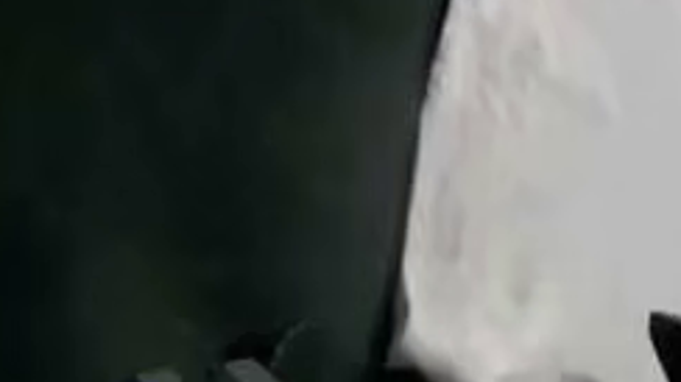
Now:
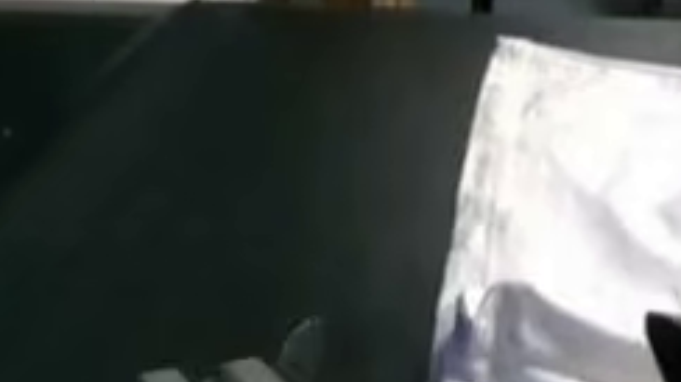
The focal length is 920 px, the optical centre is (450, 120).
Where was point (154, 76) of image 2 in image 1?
out of view
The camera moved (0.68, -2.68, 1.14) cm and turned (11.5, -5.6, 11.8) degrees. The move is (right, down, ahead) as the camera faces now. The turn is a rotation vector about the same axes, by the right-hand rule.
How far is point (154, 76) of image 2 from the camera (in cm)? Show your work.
Match in image 1: out of view, so can't triangulate
Estimated depth ≈ 49.5 cm
